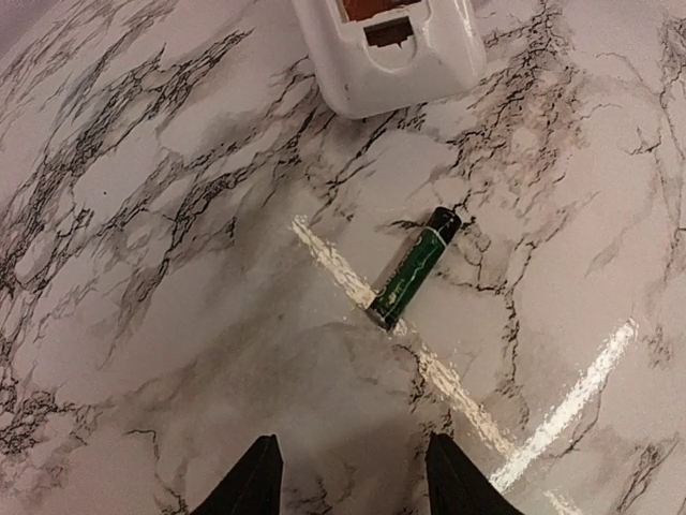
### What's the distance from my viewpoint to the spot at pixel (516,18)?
144 millimeters.

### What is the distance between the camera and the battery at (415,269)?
110 millimeters.

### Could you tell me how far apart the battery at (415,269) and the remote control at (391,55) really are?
63 millimeters.

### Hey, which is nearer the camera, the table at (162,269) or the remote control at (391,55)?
The remote control.

